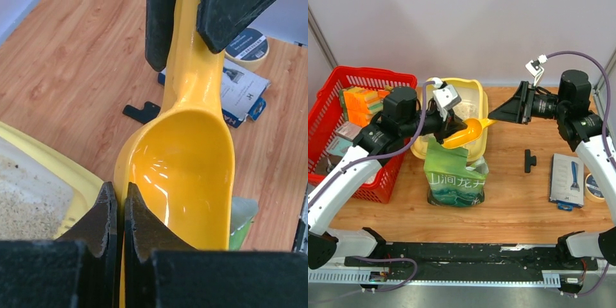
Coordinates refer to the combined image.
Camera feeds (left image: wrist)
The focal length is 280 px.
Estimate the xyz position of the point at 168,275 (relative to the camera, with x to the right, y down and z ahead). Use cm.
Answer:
(0.2, 1.4, 3.2)

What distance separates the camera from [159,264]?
3.5cm

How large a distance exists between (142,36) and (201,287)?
682mm

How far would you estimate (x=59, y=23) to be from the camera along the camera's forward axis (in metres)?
0.652

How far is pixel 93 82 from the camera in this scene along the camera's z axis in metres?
0.585

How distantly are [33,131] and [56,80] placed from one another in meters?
0.131

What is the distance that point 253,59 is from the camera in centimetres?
58.9

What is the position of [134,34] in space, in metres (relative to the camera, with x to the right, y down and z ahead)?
(-0.047, -0.280, 0.650)

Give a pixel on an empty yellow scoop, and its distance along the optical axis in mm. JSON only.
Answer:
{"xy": [183, 173], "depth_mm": 155}

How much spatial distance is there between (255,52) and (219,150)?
0.527 meters

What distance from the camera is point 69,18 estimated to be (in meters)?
0.660

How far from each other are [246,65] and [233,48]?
0.144ft

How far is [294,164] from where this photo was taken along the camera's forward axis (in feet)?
1.763

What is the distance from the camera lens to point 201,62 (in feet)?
0.421

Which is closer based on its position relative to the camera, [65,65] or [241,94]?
[241,94]

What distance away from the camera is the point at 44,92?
0.567m

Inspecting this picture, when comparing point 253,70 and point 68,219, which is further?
point 253,70

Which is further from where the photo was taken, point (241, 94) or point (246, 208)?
point (241, 94)
